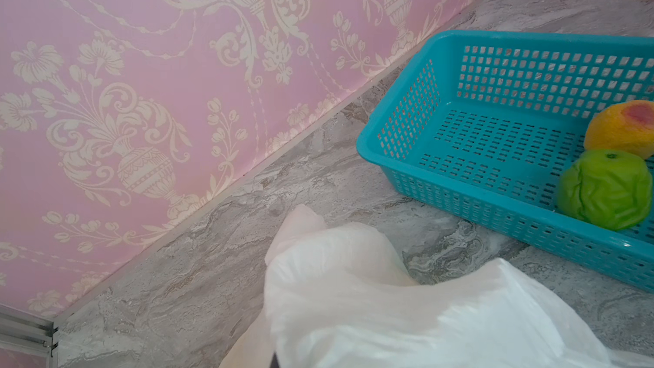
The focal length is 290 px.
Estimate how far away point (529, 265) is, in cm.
33.4
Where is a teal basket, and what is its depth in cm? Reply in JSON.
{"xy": [474, 130], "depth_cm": 47.1}
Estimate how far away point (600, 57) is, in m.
0.371
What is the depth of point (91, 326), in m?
0.485
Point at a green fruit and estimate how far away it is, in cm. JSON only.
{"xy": [604, 194], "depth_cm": 30.6}
